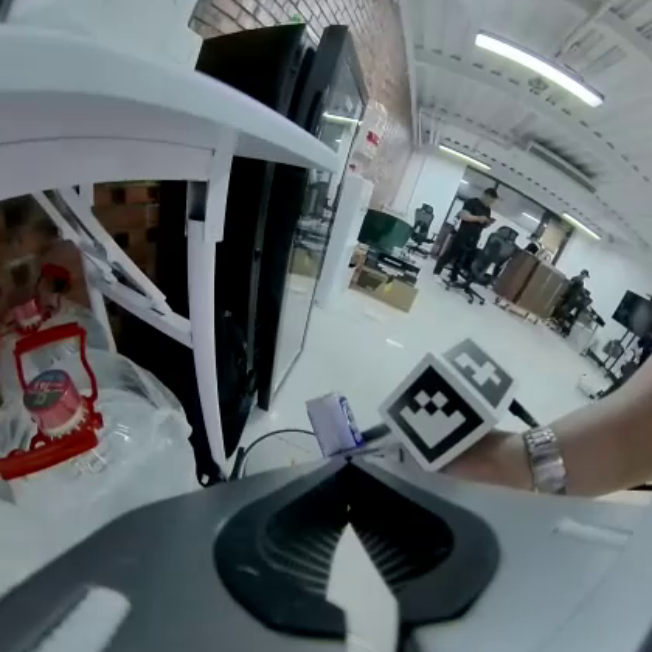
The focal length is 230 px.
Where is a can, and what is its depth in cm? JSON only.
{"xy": [332, 423], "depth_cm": 25.9}
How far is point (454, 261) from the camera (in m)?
3.191
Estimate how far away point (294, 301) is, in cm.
68.4
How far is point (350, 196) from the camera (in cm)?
118.1
